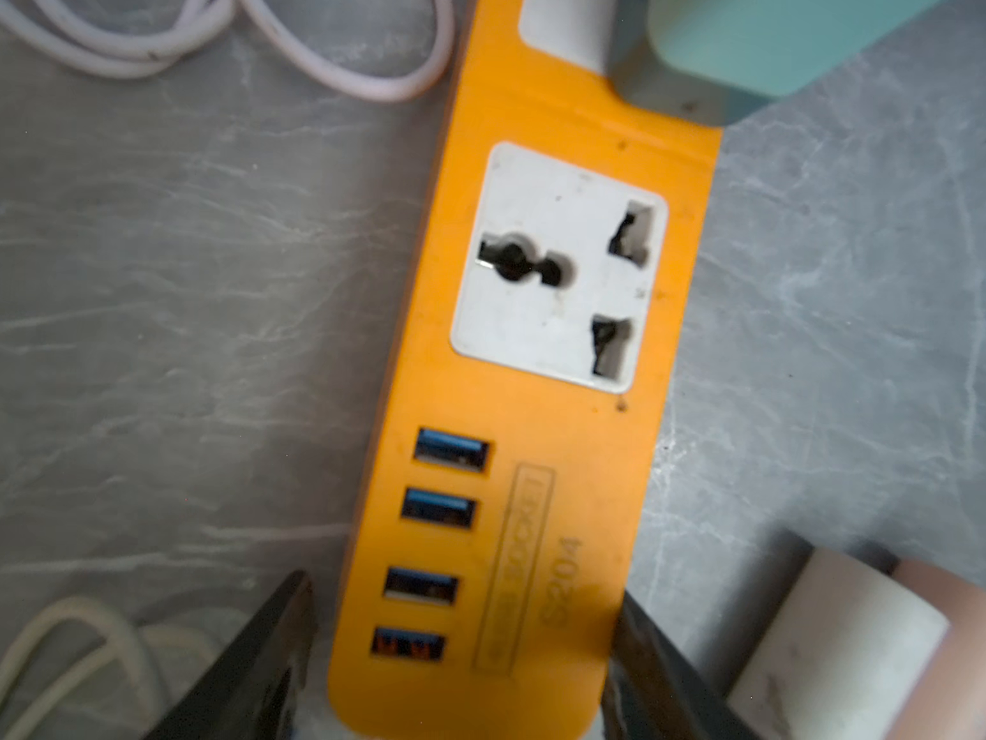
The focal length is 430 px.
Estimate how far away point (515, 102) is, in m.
0.072
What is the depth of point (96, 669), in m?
0.093
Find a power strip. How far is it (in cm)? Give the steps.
Pixel: (505, 480)
Endpoints: (398, 337), (665, 394)
Size in the image = sqrt((665 - 398)**2 + (394 - 337)**2) = 273 px
True size ~ 4.8 cm
Depth = focal length * true size / size in the image = 430 * 4.8 / 273 = 7.6 cm
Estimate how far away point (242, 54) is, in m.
0.096
